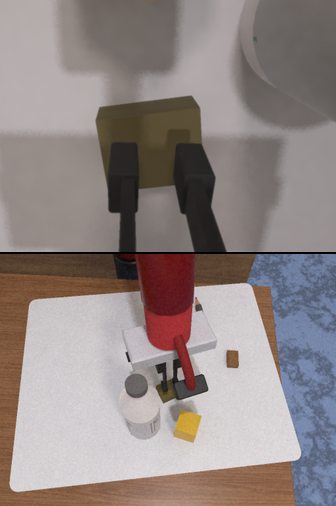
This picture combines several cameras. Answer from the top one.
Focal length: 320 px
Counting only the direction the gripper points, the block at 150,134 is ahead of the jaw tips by 19 mm.
